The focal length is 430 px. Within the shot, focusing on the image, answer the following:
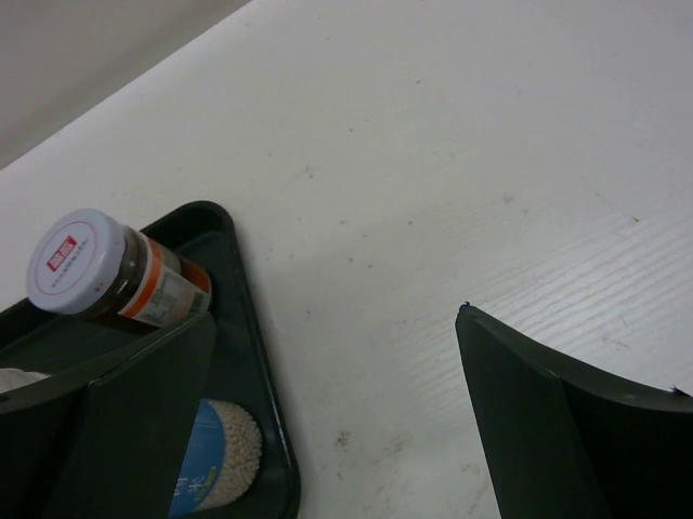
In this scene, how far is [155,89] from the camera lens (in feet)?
1.423

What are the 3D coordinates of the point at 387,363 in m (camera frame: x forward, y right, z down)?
(0.247, 0.022, 0.058)

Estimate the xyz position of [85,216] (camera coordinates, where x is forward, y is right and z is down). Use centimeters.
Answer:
(24.0, -15.0, -2.7)

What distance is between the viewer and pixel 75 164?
435mm

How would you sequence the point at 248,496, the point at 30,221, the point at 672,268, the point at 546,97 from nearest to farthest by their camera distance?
the point at 672,268 → the point at 248,496 → the point at 546,97 → the point at 30,221

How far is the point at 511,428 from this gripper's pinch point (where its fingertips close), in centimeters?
6.9

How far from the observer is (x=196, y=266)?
0.304 metres

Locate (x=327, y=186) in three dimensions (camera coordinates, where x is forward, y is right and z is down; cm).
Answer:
(31.0, -1.5, -5.6)

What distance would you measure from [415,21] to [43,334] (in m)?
0.405

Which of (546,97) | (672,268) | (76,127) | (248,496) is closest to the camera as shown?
(672,268)

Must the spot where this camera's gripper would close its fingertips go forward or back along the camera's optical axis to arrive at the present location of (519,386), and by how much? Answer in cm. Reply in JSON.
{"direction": "back", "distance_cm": 5.5}

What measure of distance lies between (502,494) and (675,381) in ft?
0.475

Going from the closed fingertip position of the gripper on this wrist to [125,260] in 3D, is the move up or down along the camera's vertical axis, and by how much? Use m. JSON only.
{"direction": "up", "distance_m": 0.021}

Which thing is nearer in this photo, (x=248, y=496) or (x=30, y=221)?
(x=248, y=496)

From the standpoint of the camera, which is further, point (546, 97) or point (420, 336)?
point (546, 97)

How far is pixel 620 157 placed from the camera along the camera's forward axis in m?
0.243

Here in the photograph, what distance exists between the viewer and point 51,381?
3.45 inches

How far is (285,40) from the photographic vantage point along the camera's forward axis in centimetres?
39.0

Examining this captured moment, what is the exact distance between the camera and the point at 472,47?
31.1 cm

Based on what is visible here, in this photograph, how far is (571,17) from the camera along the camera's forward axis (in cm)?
29.0

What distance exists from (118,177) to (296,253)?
22.2cm

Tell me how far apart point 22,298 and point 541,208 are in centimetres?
43.9

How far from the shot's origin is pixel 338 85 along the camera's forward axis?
1.127 feet

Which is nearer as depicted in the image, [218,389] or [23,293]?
[218,389]

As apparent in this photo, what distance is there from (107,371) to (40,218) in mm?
422

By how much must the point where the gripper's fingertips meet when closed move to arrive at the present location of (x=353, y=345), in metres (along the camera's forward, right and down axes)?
(0.109, 0.008, 0.030)

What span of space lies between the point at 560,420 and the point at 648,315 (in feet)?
0.573
